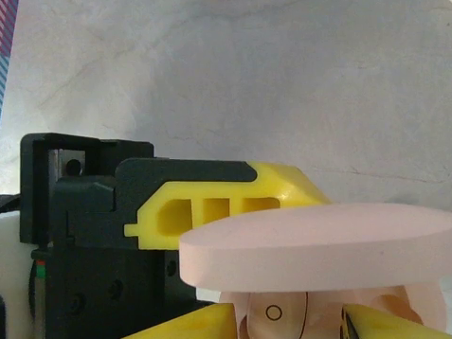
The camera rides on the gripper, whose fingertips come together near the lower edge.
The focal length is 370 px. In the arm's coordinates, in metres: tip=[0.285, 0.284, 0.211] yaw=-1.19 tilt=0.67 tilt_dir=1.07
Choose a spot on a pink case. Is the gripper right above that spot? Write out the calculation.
Pink case: pixel (324, 249)
Where the gripper would land: (287, 323)
Gap right in the image: about 0.021 m
Gap up in the image: about 0.023 m
Image right, in the arm's axes = (cos(yaw), sin(yaw)) = (cos(-1.19), sin(-1.19)) = (0.372, -0.928)
Image up, in the arm's axes = (-sin(yaw), cos(yaw)) = (0.928, 0.372)
Move = gap right * image right + gap up * image up = 0.021 * (0.372, -0.928) + 0.023 * (0.928, 0.372) = (0.029, -0.011) m
New position = tip + move = (0.285, 0.284) + (0.029, -0.011) = (0.314, 0.273) m
Length of the move = sqrt(0.029^2 + (-0.011)^2) = 0.031 m
Lined up (within 0.02 m)? 0.031 >= 0.02, so no
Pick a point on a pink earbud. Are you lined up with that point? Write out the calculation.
Pink earbud: pixel (272, 322)
Where the gripper would land: (287, 323)
Gap right in the image: about -0.003 m
Gap up in the image: about 0.000 m
Image right, in the arm's axes = (cos(yaw), sin(yaw)) = (cos(-1.19), sin(-1.19)) = (0.372, -0.928)
Image up, in the arm's axes = (-sin(yaw), cos(yaw)) = (0.928, 0.372)
Move = gap right * image right + gap up * image up = -0.003 * (0.372, -0.928) + 0.000 * (0.928, 0.372) = (-0.001, 0.003) m
New position = tip + move = (0.285, 0.284) + (-0.001, 0.003) = (0.284, 0.287) m
Length of the move = sqrt((-0.001)^2 + 0.003^2) = 0.003 m
Lined up (within 0.02 m)? 0.003 < 0.02, so yes
